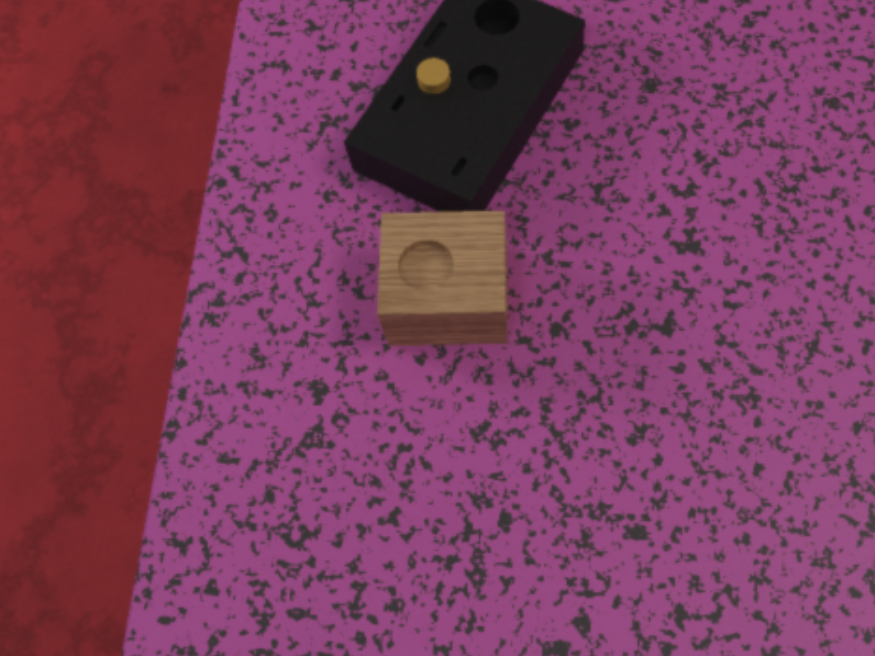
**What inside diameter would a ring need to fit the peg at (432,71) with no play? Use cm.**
1.9

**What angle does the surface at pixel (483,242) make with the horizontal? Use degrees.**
0

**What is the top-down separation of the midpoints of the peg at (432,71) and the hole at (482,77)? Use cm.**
2.9

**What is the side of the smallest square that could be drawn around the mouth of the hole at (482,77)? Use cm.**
1.8

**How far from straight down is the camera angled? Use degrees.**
22

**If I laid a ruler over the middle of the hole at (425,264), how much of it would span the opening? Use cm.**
2.9

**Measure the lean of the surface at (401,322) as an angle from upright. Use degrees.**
1

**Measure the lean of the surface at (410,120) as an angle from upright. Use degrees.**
90

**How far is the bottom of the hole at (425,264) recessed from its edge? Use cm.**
0.7

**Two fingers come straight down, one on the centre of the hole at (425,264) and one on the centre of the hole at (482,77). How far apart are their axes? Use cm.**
13.0

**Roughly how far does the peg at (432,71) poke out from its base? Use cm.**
0.9

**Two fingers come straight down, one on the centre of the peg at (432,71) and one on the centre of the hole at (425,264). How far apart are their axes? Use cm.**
12.6

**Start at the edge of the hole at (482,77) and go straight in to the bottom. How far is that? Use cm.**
0.9

